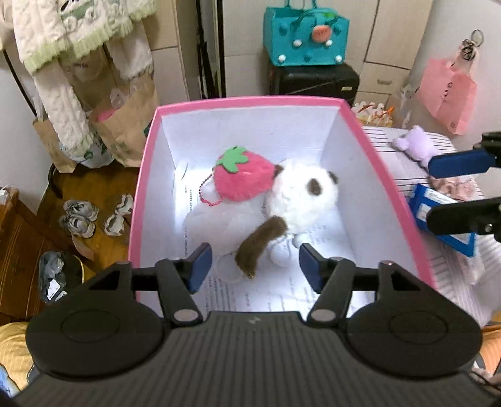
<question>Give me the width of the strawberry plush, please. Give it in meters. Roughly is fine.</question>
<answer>Probably around 0.06 meters.</answer>
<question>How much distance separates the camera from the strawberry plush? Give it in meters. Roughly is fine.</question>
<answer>Estimated at 0.20 meters.</answer>
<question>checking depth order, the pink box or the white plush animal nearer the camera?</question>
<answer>The pink box, by the look of it.</answer>
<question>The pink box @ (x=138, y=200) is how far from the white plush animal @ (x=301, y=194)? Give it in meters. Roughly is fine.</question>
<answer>Approximately 0.14 meters.</answer>
